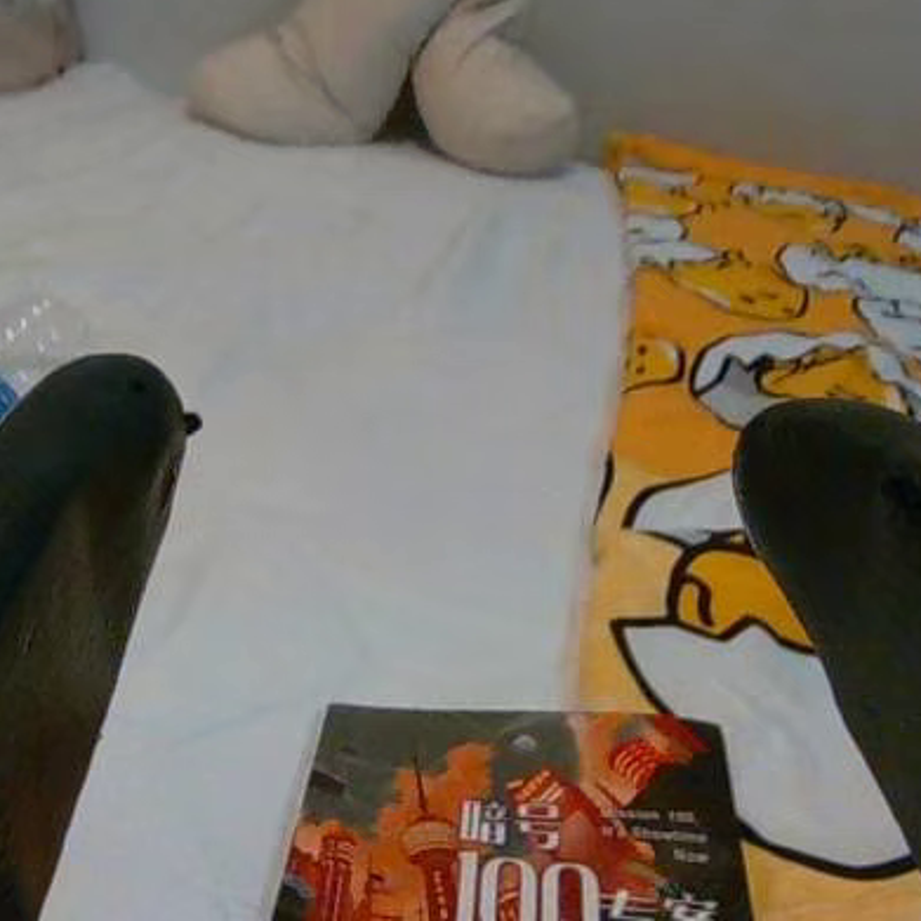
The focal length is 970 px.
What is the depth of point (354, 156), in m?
1.09
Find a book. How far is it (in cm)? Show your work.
Location: (441, 816)
Edges: (300, 813), (733, 813)
Size in pixels = 733 - 300 = 433 px
Real size: about 13.9 cm
Distance from the camera = focal length * real size / size in pixels = 970 * 13.9 / 433 = 31.1 cm
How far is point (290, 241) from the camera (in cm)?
81.9
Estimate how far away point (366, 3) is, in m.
1.09
